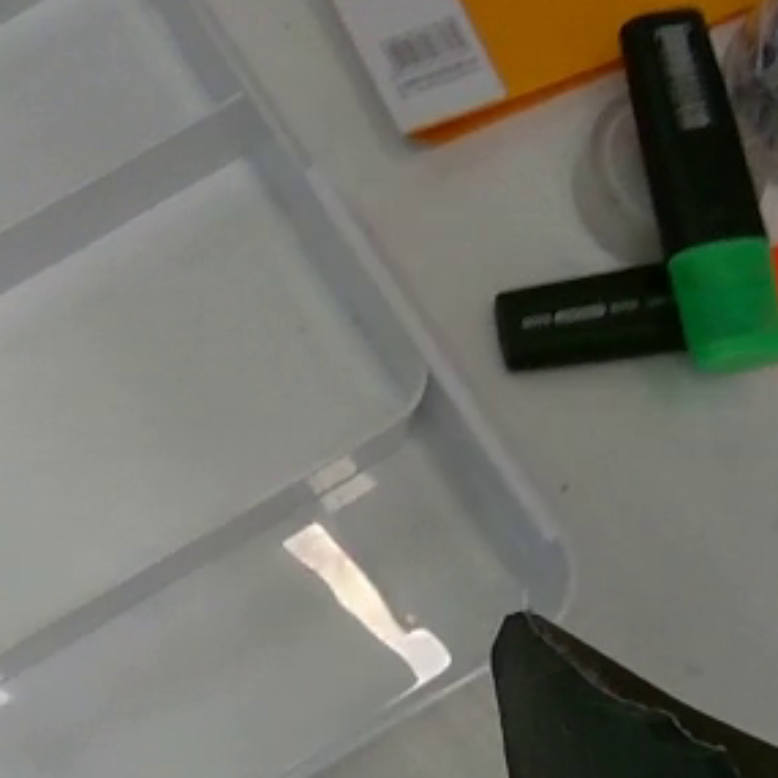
How wide do my fingers need to spread to hold the green highlighter? No need to be exact. Write numbers in words.
Answer: Twenty-seven millimetres.
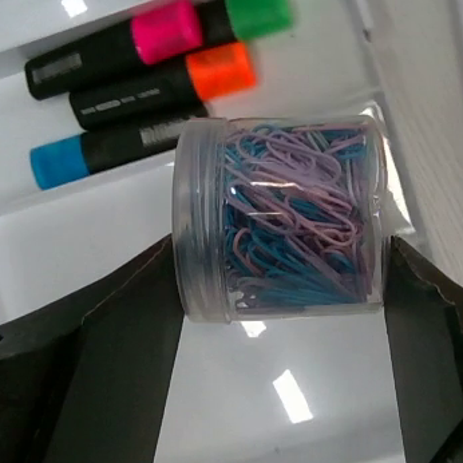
How wide do my fingers need to spread to hold the pink highlighter? No need to be exact. Write numbers in words.
Answer: Twenty-five millimetres.
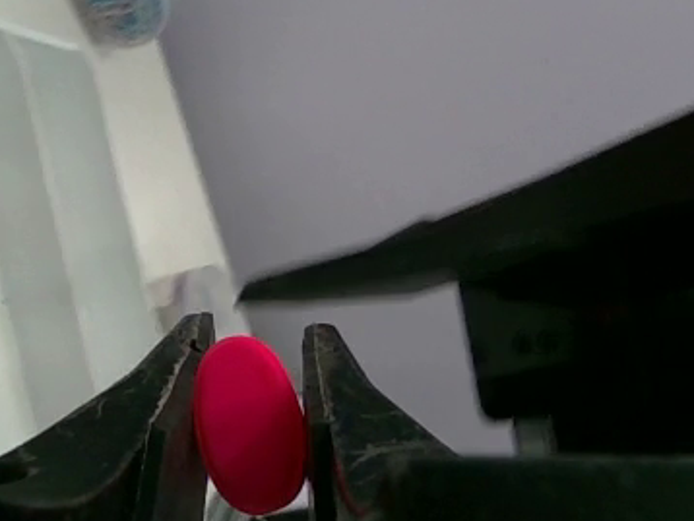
How wide do my fingers need to spread to hold the pink-capped marker? No need to be exact. Write numbers in words.
Answer: Sixteen millimetres.
